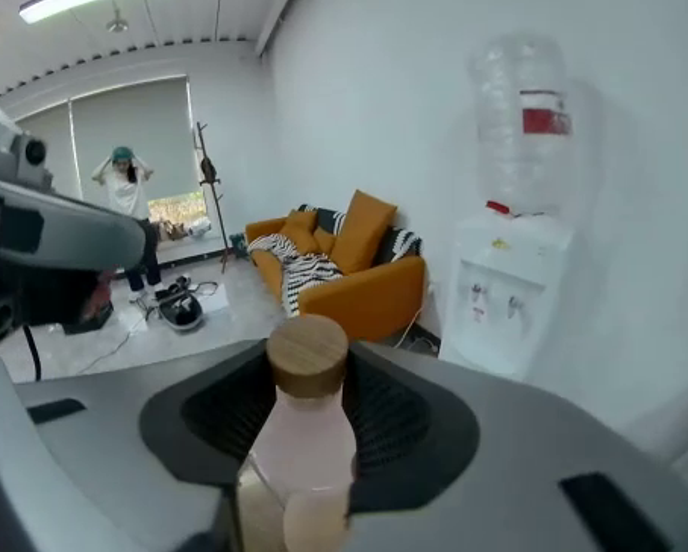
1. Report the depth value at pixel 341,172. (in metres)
That's 1.588 metres.
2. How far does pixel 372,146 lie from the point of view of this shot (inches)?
Roughly 48.7 inches from the viewpoint.
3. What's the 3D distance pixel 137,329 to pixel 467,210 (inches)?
roughly 94.1 inches
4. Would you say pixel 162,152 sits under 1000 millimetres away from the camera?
No
